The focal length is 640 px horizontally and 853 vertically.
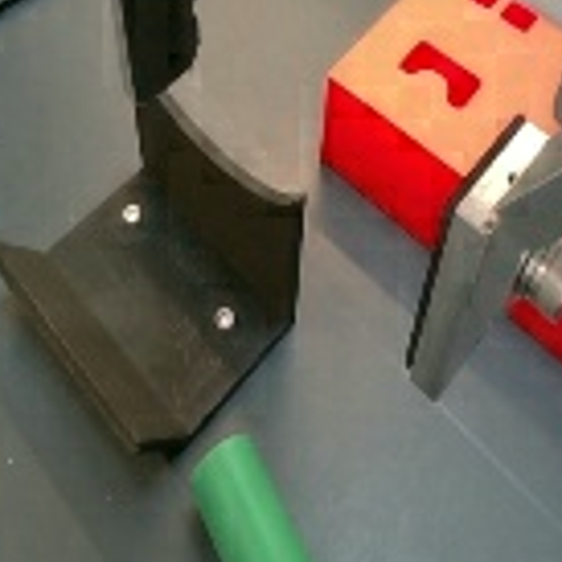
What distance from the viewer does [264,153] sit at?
0.40 m

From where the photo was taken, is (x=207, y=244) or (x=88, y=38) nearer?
(x=207, y=244)

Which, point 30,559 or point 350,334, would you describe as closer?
point 30,559

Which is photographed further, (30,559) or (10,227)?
(10,227)

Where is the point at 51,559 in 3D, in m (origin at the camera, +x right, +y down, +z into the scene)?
(-0.103, 0.094, 0.280)

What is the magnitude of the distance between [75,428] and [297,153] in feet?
0.61

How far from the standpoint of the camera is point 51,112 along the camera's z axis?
411 mm

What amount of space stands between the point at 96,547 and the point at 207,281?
0.12m

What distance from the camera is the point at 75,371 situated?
0.28 metres

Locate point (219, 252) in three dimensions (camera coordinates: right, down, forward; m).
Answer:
(-0.034, -0.012, 0.356)

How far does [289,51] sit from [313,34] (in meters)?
0.02

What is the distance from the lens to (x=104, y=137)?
403 millimetres

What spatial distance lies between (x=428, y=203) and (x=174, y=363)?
0.15 m

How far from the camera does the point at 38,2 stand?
1.515 feet

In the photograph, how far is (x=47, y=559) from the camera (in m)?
0.28

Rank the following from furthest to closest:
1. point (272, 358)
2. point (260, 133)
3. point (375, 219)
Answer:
point (260, 133) > point (375, 219) > point (272, 358)

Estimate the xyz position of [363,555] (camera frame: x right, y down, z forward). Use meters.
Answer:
(0.037, 0.094, 0.289)

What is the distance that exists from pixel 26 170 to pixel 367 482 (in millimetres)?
246

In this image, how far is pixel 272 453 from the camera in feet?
1.02

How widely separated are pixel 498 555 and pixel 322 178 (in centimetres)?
19.0

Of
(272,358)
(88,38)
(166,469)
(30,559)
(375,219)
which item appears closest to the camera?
(30,559)

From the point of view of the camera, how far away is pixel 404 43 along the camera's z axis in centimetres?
37.8

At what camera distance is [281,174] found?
1.296 ft
